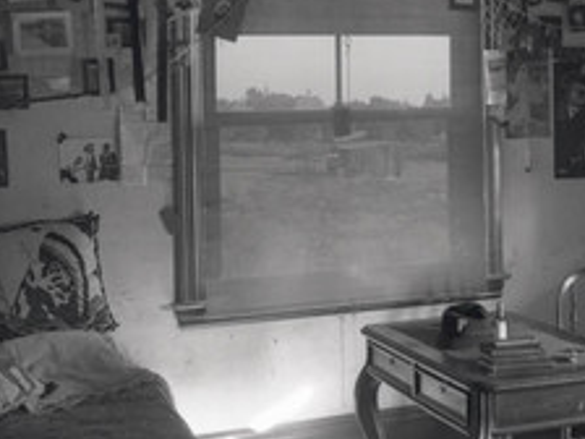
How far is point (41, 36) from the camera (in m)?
4.512
